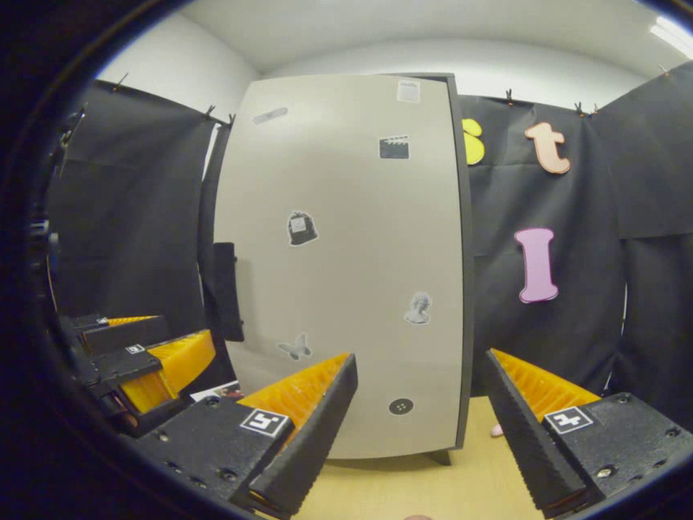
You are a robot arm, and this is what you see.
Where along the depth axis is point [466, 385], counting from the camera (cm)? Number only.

32.2

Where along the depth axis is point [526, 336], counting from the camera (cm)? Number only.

65.2

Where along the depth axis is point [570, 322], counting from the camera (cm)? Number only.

60.6

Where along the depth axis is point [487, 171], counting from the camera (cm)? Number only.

80.7

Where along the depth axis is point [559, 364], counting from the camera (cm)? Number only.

59.6

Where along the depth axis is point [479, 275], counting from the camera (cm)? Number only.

72.8

